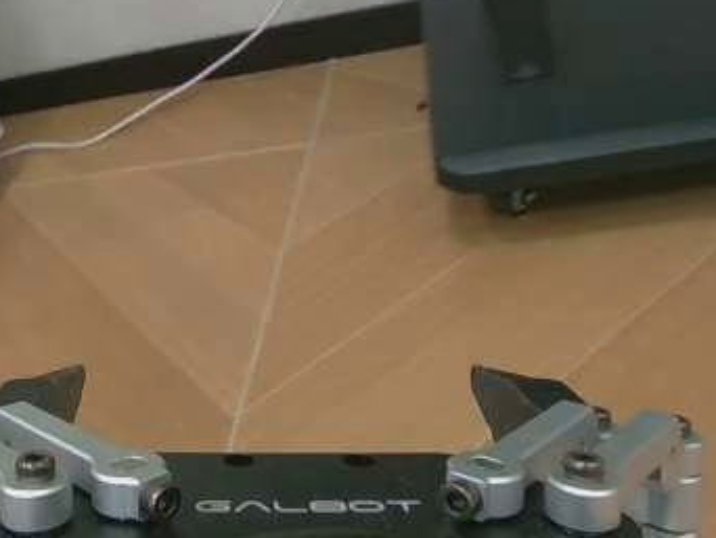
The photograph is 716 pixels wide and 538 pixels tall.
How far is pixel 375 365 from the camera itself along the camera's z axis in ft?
1.978

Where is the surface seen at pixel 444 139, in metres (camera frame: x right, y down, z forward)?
(0.068, -0.104, 0.664)

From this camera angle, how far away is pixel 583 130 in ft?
2.097

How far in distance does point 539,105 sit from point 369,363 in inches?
9.99

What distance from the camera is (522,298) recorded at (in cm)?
63.3

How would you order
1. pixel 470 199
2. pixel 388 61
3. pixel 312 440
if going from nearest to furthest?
pixel 312 440 < pixel 470 199 < pixel 388 61

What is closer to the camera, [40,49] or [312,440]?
[312,440]

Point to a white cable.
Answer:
(210,72)

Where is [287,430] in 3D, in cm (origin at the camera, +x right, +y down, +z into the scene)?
(-4.9, 10.9, 56.8)

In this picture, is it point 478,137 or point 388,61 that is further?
point 388,61

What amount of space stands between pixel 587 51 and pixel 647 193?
0.458 feet

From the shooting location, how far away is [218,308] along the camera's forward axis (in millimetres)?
692

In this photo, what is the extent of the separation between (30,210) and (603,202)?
2.003ft

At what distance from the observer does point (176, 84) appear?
1108 millimetres

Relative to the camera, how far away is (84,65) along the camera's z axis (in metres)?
1.109

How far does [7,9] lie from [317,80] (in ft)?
1.493

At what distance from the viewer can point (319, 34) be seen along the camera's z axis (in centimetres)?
105.4

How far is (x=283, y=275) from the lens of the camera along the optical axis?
0.711 m
